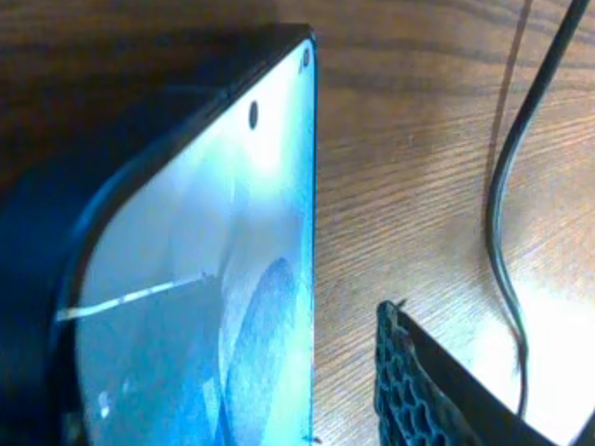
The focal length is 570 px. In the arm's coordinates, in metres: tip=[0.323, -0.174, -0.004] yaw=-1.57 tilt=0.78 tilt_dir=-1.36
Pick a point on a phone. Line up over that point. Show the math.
Phone: at (130, 321)
Spot straight below the gripper: (217, 302)
Offset right in the picture ≈ -0.031 m
Offset up in the picture ≈ 0.024 m (measured parallel to the ground, though from here the point appears below the landing spot)
Picture right, in the arm's axes = (cos(yaw), sin(yaw)) = (cos(-1.57), sin(-1.57)) = (0.001, -1.000)
Picture up, in the arm's axes = (-sin(yaw), cos(yaw)) = (1.000, 0.001)
Move = offset right × picture right + offset up × picture up = -0.031 × (0.001, -1.000) + 0.024 × (1.000, 0.001) = (0.024, 0.031) m
Goal = tip + move = (0.323, -0.174) + (0.024, 0.031) = (0.347, -0.143) m
Distance to move = √(0.024² + 0.031²) = 0.039 m
Lined up to begin with (within 0.02 m)? 0.039 ≥ 0.02, so no
